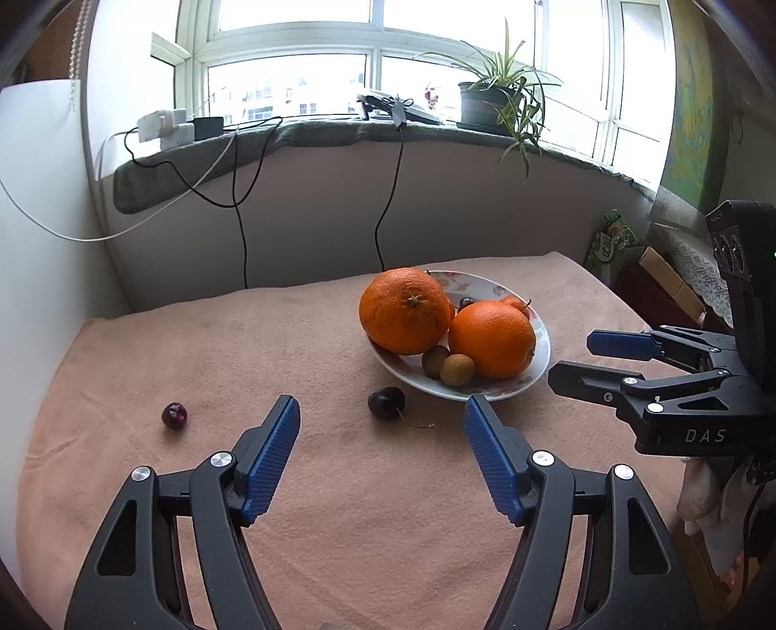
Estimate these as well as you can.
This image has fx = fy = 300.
Rotating the image by a half turn, which half holds the potted plant, left or right? Answer in JSON.
Answer:
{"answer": "left"}
Suppose a cable pulls the dark cherry near [386, 403] and the potted plant toward the lens at the same speed. Does the dark cherry near [386, 403] arrive first? Answer in JSON.
Answer:
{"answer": "yes"}
Where should a robot be, right or left of the potted plant, to push it away from the side edge of the picture it's nearest? Answer in JSON.
Answer:
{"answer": "right"}
With only the camera's flash as light, would the potted plant receive more flash light than the dark cherry near [386, 403]? Answer in JSON.
Answer:
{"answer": "no"}
